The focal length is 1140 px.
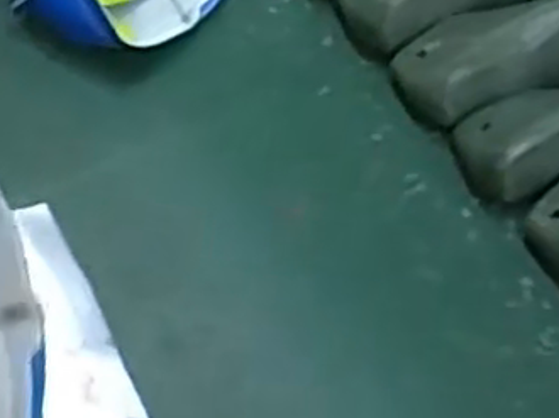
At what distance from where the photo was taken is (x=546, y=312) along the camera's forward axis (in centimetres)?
72.2

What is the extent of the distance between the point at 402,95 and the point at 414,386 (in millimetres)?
226

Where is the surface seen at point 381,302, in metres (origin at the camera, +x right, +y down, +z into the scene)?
(0.064, 0.058, 0.724)

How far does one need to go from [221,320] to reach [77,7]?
24.4 centimetres

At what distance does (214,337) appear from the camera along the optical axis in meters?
0.71

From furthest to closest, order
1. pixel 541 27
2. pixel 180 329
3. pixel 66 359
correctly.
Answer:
pixel 541 27, pixel 180 329, pixel 66 359

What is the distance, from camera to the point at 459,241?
754 mm

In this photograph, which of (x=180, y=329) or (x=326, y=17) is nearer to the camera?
(x=180, y=329)

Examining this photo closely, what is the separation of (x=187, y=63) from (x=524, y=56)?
9.51 inches

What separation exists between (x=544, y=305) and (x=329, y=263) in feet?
0.45

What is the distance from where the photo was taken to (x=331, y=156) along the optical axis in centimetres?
79.5

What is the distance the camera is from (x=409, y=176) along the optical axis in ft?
2.58

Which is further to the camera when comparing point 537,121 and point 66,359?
point 537,121

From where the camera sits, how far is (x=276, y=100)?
0.82 meters

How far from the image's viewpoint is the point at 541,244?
2.427 feet

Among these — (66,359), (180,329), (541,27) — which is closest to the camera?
(66,359)

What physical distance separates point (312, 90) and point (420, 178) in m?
0.11

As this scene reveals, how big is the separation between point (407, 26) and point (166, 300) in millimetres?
268

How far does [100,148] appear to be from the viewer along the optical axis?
797 mm

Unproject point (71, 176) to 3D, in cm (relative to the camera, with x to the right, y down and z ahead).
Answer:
(-14.3, -2.2, 78.6)

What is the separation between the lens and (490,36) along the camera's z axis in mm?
796

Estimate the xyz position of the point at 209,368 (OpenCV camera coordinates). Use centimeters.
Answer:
(-4.3, 9.6, 69.8)

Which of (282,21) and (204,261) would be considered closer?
(204,261)
